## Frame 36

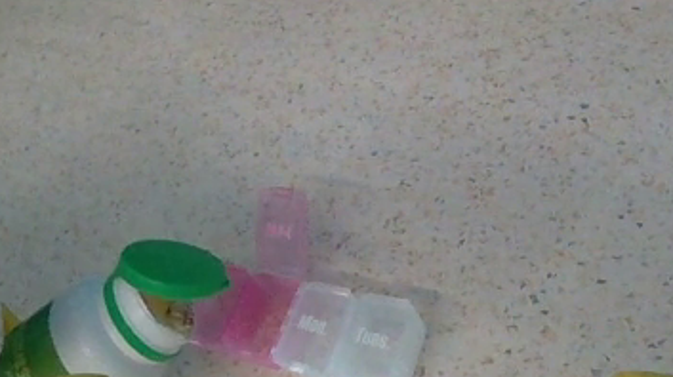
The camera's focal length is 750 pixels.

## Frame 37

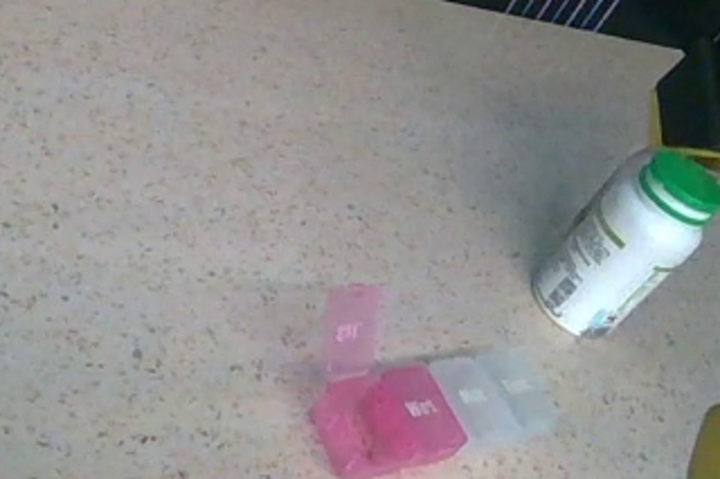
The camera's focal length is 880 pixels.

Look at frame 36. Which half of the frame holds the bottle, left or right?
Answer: Left
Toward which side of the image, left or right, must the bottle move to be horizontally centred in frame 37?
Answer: Left
